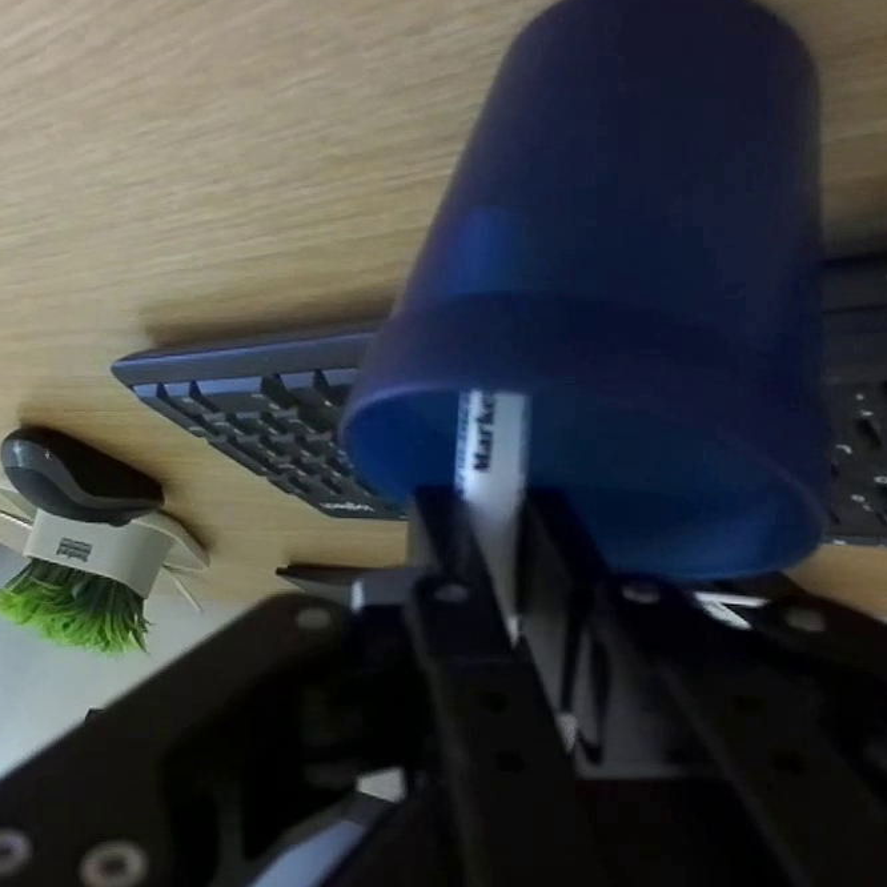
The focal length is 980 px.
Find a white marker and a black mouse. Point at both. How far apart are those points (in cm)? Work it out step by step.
White marker: pixel (506, 493), depth: about 15.8 cm
Black mouse: pixel (68, 477), depth: about 54.1 cm
Offset across the image: about 17.0 cm
Depth offset = 54.1 - 15.8 = 38.3 cm
Total distance = sqrt(offset across the image^2 + depth offset^2) = sqrt(17.0^2 + 38.3^2) = 41.9 cm
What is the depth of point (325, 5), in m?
0.197
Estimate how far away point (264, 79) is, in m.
0.223
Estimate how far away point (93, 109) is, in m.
0.254
